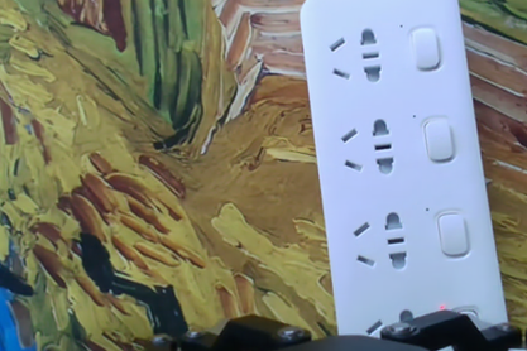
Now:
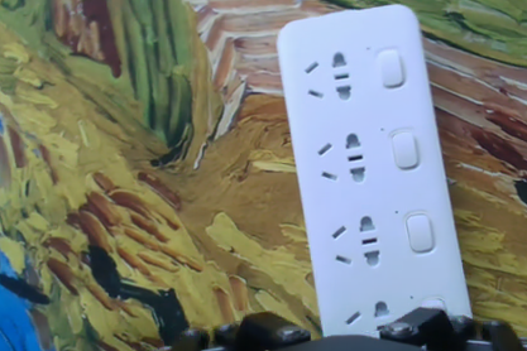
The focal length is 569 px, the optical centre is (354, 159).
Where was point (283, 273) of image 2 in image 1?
[295, 274]
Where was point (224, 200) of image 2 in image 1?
[232, 189]
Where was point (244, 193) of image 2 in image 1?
[255, 183]
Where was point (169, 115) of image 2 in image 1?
[177, 94]
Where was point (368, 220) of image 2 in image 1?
[395, 217]
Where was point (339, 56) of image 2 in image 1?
[368, 32]
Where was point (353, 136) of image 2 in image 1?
[381, 123]
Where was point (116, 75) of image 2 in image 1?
[121, 48]
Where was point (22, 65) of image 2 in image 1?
[18, 33]
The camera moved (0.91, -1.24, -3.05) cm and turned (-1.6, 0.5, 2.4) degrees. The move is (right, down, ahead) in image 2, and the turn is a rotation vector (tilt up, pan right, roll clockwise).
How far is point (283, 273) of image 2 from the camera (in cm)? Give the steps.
Same point in image 1: (295, 274)
Lens distortion: small
Corrected for the turn = (295, 274) rotated by (1.6, -0.5, -2.4) degrees = (295, 260)
Parallax in y = 260 − 273 = -13 px
Pixels from centre = 260 − 159 = 101 px
Depth = (focal length × move down − pixels from centre × move ahead) / parallax = (569 × (-1.24) − 101 × (-3.05)) / (-13) = (-705.56 − (-308.05)) / (-13) = -397.51 / (-13) = 30.6 cm
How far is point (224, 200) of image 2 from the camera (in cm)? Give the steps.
Same point in image 1: (232, 189)
Lens distortion: small
Corrected for the turn = (232, 189) rotated by (1.6, -0.5, -2.4) degrees = (228, 178)
Parallax in y = 178 − 200 = -22 px
Pixels from centre = 178 − 159 = 19 px
Depth = (focal length × move down − pixels from centre × move ahead) / parallax = (569 × (-1.24) − 19 × (-3.05)) / (-22) = (-705.56 − (-57.95)) / (-22) = -647.61 / (-22) = 29.4 cm
